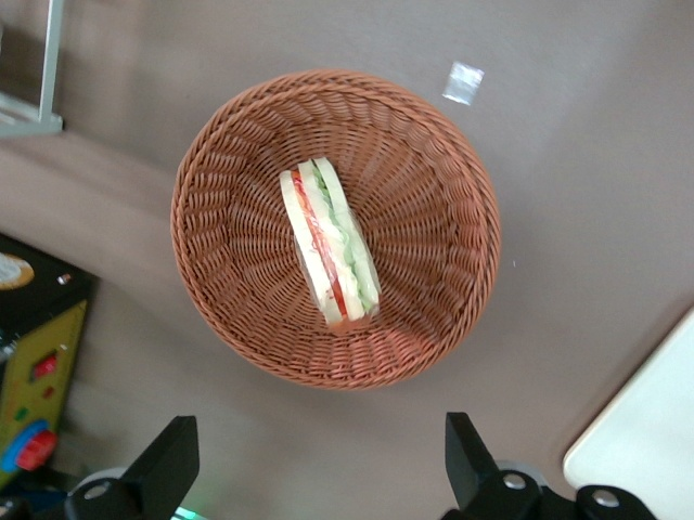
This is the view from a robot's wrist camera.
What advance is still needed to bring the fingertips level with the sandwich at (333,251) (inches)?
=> 6.9 in
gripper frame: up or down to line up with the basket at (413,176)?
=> up
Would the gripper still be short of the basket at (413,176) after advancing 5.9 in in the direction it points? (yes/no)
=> yes
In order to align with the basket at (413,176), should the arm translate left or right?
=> right
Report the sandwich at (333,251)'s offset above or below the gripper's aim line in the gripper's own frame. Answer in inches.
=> up: 1.4 in
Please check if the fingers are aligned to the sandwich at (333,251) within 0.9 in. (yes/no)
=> no
